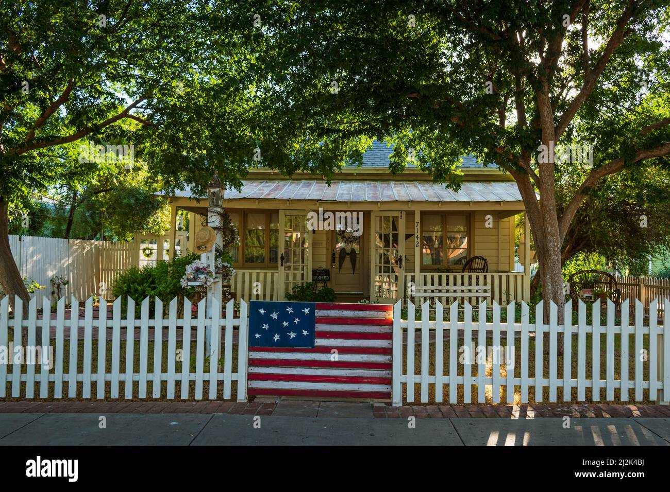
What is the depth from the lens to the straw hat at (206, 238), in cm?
695.3
